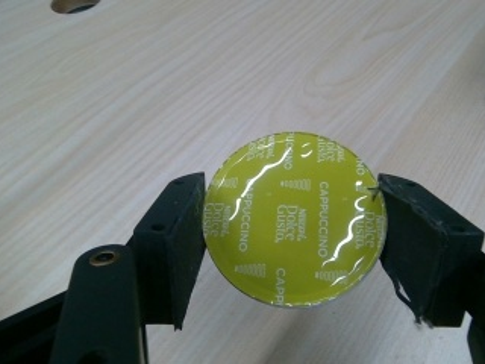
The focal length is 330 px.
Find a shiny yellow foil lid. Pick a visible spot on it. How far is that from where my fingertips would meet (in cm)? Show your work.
Where the fingertips would meet: at (290, 204), depth ≈ 11.4 cm
Shiny yellow foil lid: at (294, 223), depth ≈ 8.3 cm
Forward = object depth − fingertip depth = 8.3 − 11.4 = -3.1 cm
Right of the fingertips ≈ -0.1 cm
Down from the fingertips ≈ 0.3 cm
Straight-line distance = √(forward² + right² + down²) = √((-3.1)² + (-0.1)² + 0.3²) = 3.1 cm
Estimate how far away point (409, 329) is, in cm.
14.9
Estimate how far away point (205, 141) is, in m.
0.215
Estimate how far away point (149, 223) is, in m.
0.073
